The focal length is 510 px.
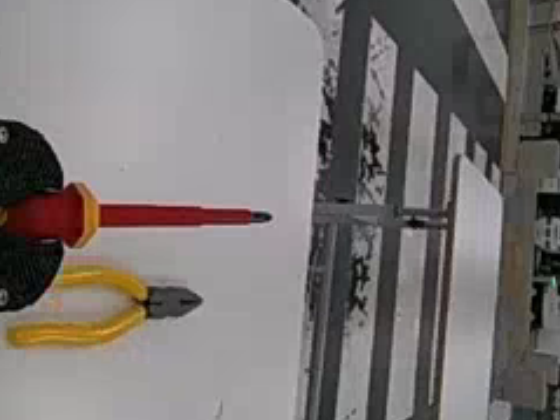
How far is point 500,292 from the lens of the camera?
6115 mm

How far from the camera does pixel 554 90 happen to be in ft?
26.166

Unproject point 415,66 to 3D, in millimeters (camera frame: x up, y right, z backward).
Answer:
(893, 835, -3291)

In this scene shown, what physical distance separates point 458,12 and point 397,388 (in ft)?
9.401

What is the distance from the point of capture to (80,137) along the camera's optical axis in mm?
305

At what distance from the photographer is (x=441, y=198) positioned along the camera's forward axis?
390.3 cm

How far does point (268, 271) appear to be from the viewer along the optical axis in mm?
497

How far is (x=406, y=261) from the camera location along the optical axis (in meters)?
3.317

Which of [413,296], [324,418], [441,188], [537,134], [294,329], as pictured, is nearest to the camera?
[294,329]

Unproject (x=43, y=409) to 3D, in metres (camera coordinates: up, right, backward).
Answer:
(-0.119, -0.141, -0.286)

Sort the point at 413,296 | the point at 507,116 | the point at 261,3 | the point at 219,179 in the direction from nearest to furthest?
1. the point at 219,179
2. the point at 261,3
3. the point at 413,296
4. the point at 507,116

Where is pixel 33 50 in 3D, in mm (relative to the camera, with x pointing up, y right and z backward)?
(91, -140, -276)

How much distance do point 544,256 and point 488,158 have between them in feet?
13.711

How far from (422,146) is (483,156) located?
1.931 m

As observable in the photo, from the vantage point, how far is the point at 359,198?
8.572ft

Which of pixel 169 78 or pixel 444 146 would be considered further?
pixel 444 146

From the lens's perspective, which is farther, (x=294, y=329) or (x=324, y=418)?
(x=324, y=418)

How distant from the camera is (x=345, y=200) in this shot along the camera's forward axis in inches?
96.80

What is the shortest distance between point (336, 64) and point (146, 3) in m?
2.060

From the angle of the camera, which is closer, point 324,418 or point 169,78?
point 169,78

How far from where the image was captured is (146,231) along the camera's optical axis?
1.168 ft

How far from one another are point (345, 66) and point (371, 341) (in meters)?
1.451

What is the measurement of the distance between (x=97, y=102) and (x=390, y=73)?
2.766 metres
